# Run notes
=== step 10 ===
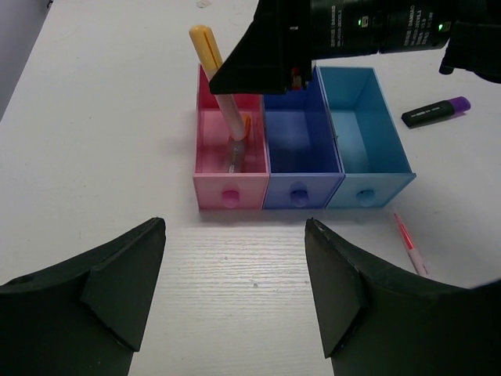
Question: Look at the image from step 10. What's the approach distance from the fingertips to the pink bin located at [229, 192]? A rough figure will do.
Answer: 5 inches

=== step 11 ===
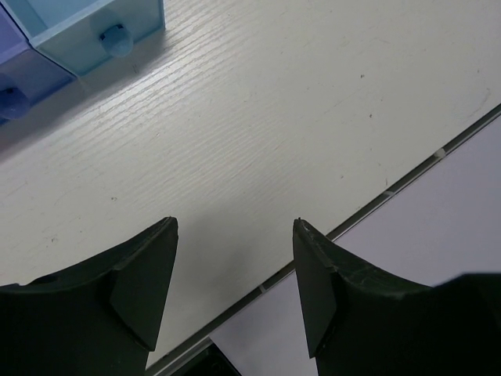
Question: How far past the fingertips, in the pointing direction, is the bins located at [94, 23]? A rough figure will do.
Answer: 4 inches

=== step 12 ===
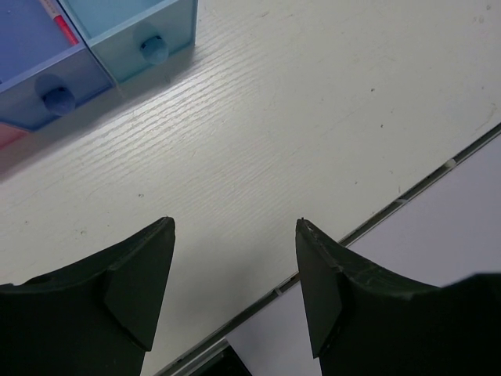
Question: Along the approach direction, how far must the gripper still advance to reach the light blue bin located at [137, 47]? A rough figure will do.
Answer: 5 inches

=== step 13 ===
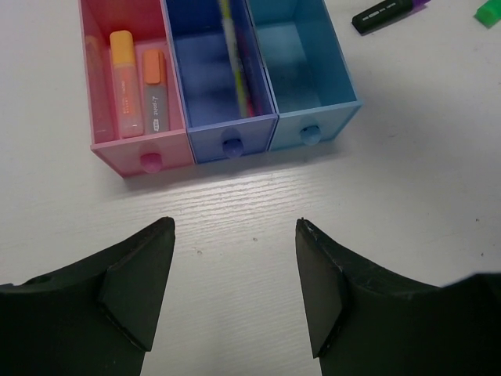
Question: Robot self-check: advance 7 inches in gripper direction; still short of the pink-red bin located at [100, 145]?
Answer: nope

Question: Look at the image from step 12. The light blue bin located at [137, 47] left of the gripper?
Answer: yep

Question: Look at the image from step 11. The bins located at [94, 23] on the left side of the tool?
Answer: yep

